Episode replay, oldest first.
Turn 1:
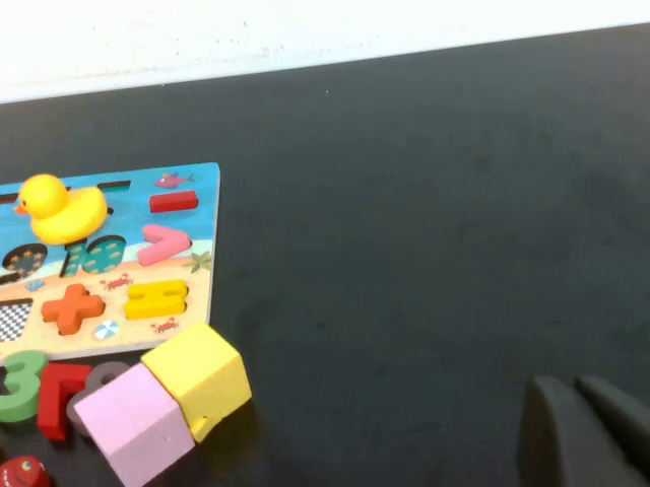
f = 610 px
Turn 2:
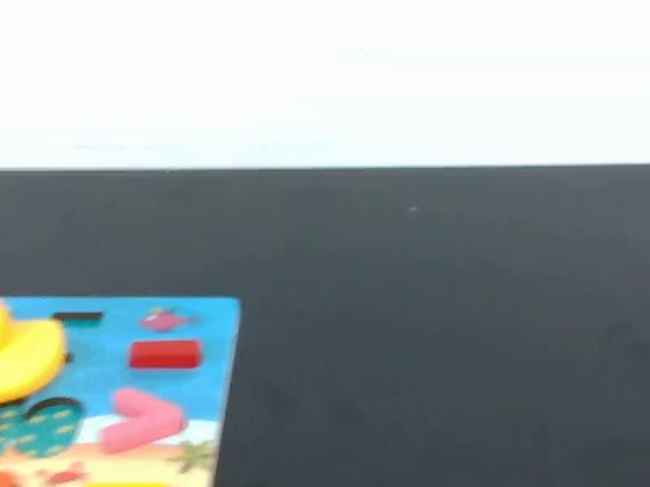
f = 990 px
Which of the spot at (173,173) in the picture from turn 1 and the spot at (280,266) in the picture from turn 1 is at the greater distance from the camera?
The spot at (173,173) in the picture from turn 1
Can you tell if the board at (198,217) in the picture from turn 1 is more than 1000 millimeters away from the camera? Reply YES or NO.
NO
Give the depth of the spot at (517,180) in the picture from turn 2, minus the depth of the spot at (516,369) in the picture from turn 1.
317 millimeters
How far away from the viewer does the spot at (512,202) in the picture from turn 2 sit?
611 millimeters
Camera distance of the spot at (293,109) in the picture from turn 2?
645 millimeters
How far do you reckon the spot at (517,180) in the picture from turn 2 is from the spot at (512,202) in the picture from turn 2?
32 millimeters
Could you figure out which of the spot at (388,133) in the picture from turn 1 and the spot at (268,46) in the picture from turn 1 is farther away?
The spot at (268,46) in the picture from turn 1
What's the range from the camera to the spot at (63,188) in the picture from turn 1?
406 millimeters
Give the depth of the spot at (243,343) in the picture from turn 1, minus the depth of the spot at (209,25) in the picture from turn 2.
-269 millimeters
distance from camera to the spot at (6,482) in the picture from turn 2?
387 millimeters
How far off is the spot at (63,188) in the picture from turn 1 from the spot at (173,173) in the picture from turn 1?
96 millimeters
